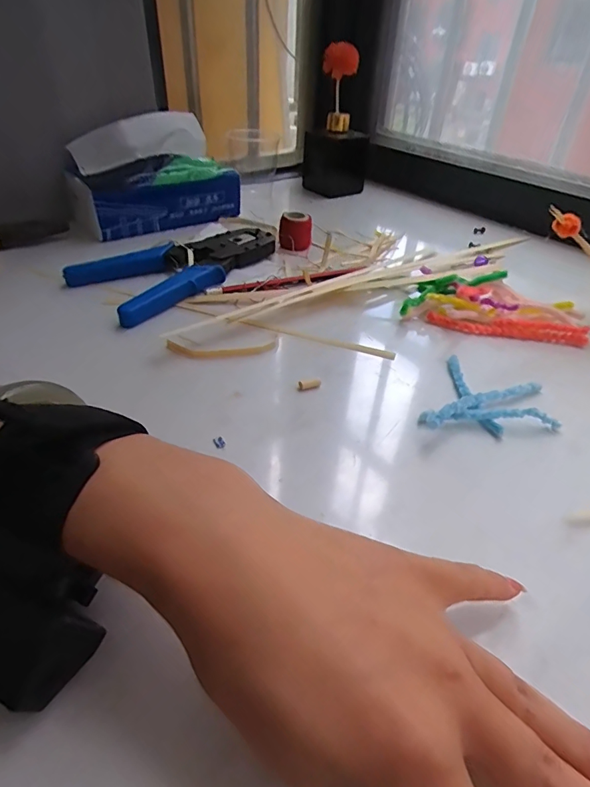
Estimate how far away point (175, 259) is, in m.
0.42
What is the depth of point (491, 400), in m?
0.28
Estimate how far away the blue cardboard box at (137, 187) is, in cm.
52.0
